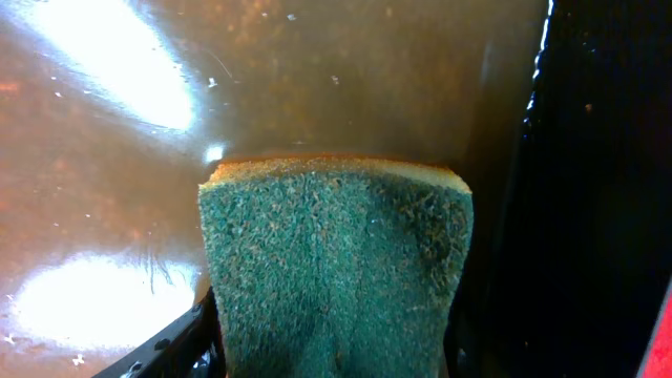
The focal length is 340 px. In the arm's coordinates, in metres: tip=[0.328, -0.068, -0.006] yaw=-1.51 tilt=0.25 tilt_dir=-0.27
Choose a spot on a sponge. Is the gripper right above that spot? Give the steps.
Sponge: at (336, 274)
Going straight down, the gripper lands at: (333, 310)
Offset right in the picture ≈ 0.000 m
Offset up in the picture ≈ 0.016 m
Picture right, in the arm's axes = (cos(yaw), sin(yaw)) = (cos(-1.51), sin(-1.51)) = (0.061, -0.998)
Picture up, in the arm's axes = (-sin(yaw), cos(yaw)) = (0.998, 0.061)
Move = offset right × picture right + offset up × picture up = 0.000 × (0.061, -0.998) + 0.016 × (0.998, 0.061) = (0.016, 0.001) m
Target = tip + move = (0.328, -0.068) + (0.016, 0.001) = (0.344, -0.067) m
Length of the move = √(0.016² + 0.001²) = 0.016 m
Lined up (within 0.02 m)? 0.016 < 0.02, so yes
